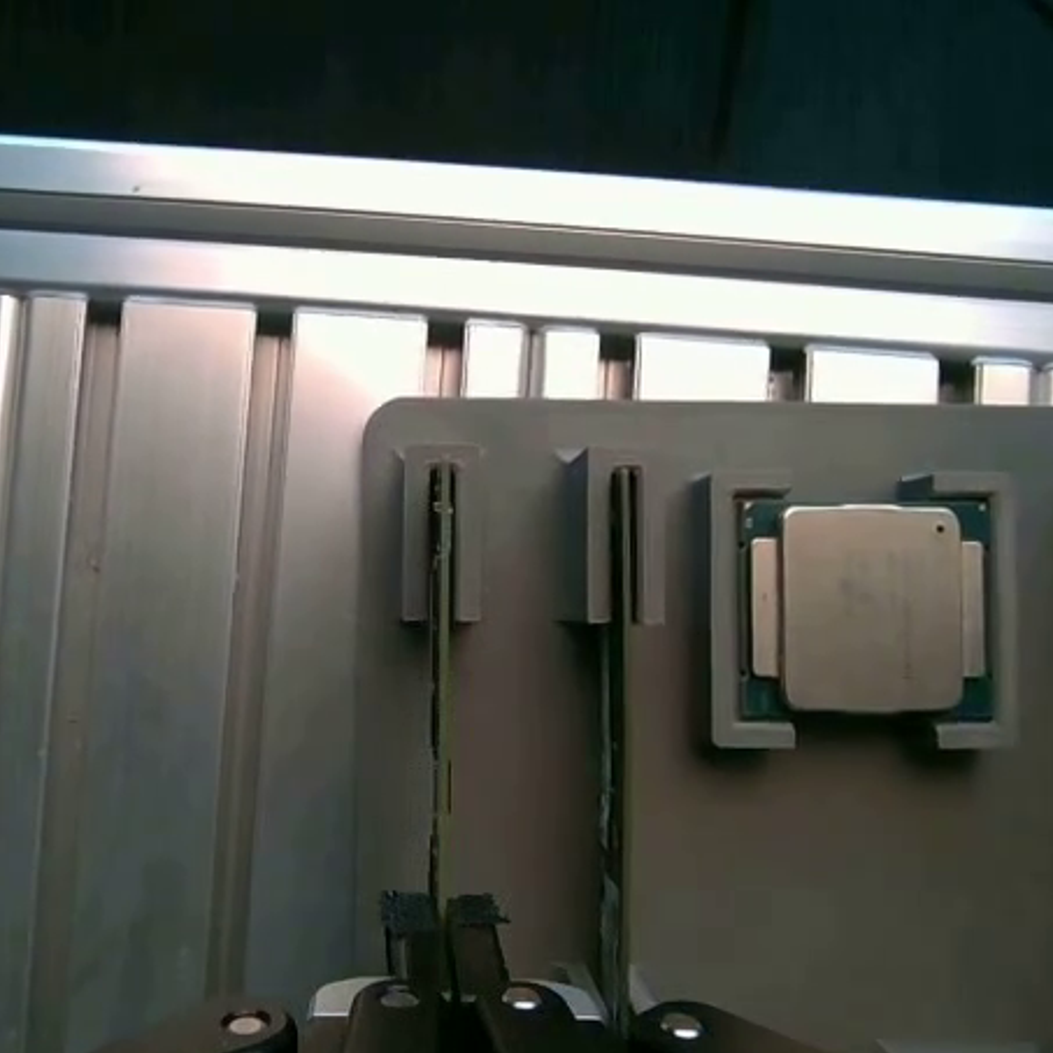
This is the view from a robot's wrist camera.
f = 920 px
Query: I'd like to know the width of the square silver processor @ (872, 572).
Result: roughly 1.5 inches
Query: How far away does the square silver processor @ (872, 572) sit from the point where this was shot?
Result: roughly 7.4 inches
